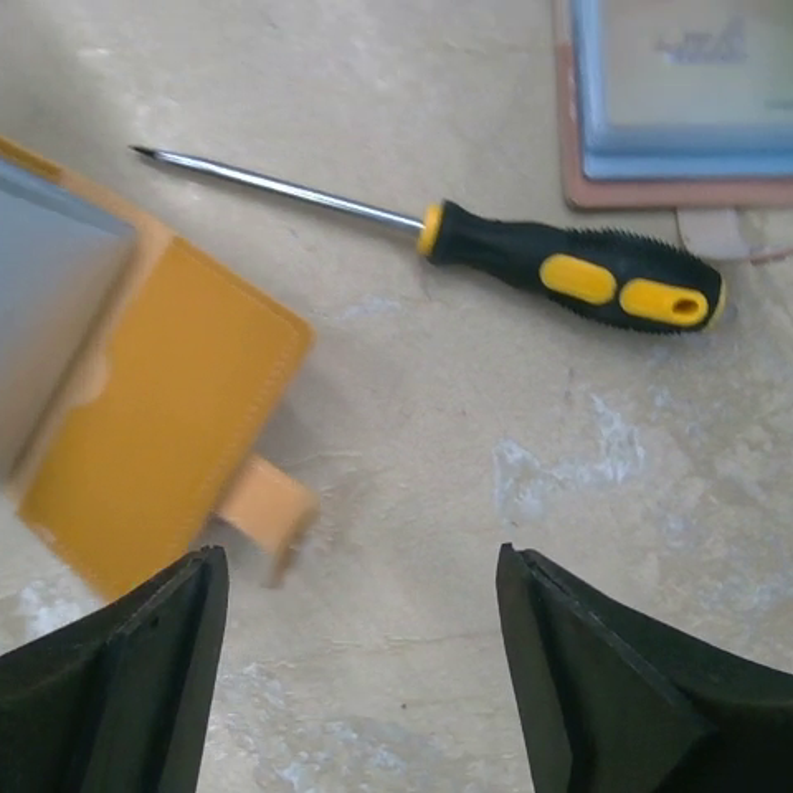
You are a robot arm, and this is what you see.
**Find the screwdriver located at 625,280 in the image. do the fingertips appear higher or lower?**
lower

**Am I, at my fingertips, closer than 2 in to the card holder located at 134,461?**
nope

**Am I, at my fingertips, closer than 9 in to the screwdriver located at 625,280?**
yep

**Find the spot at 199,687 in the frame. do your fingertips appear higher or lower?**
higher

